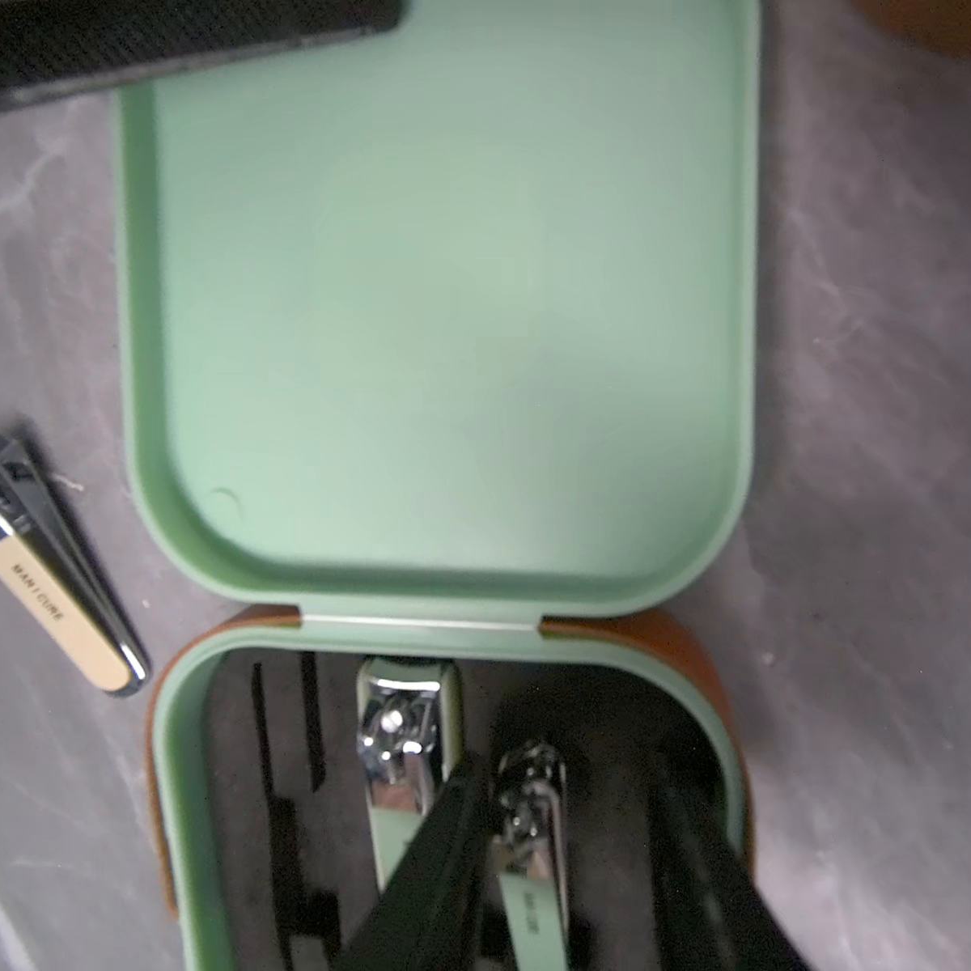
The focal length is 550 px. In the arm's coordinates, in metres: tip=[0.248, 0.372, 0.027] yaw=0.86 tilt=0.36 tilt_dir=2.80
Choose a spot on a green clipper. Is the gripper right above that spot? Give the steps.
Green clipper: at (533, 892)
Where the gripper would land: (542, 769)
Offset right in the picture: about -0.002 m
Offset up in the picture: about -0.025 m
Picture right, in the arm's axes = (cos(yaw), sin(yaw)) = (cos(0.86), sin(0.86)) = (0.652, 0.758)
Picture up, in the arm's axes = (-sin(yaw), cos(yaw)) = (-0.758, 0.652)
Move = offset right * picture right + offset up * picture up = -0.002 * (0.652, 0.758) + (-0.025) * (-0.758, 0.652) = (0.018, -0.018) m
Target = tip + move = (0.248, 0.372) + (0.018, -0.018) = (0.266, 0.354) m
Length of the move = sqrt(0.018^2 + (-0.018)^2) = 0.025 m
Lined up (within 0.02 m)? 0.025 >= 0.02, so no
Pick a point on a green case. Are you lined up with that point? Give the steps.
Green case: at (440, 293)
Where the gripper would land: (542, 769)
Offset right in the picture: about -0.019 m
Offset up in the picture: about 0.080 m
Picture right, in the arm's axes = (cos(yaw), sin(yaw)) = (cos(0.86), sin(0.86)) = (0.652, 0.758)
Picture up, in the arm's axes = (-sin(yaw), cos(yaw)) = (-0.758, 0.652)
Move = offset right * picture right + offset up * picture up = -0.019 * (0.652, 0.758) + 0.080 * (-0.758, 0.652) = (-0.073, 0.038) m
Target = tip + move = (0.248, 0.372) + (-0.073, 0.038) = (0.175, 0.410) m
Length of the move = sqrt((-0.073)^2 + 0.038^2) = 0.082 m
Lined up (within 0.02 m)? 0.082 >= 0.02, so no
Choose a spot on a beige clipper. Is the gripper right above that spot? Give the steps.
Beige clipper: at (36, 592)
Where the gripper would land: (542, 769)
Offset right in the picture: about -0.108 m
Offset up in the picture: about 0.024 m
Picture right, in the arm's axes = (cos(yaw), sin(yaw)) = (cos(0.86), sin(0.86)) = (0.652, 0.758)
Picture up, in the arm's axes = (-sin(yaw), cos(yaw)) = (-0.758, 0.652)
Move = offset right * picture right + offset up * picture up = -0.108 * (0.652, 0.758) + 0.024 * (-0.758, 0.652) = (-0.089, -0.066) m
Target = tip + move = (0.248, 0.372) + (-0.089, -0.066) = (0.159, 0.306) m
Length of the move = sqrt((-0.089)^2 + (-0.066)^2) = 0.111 m
Lined up (within 0.02 m)? 0.111 >= 0.02, so no
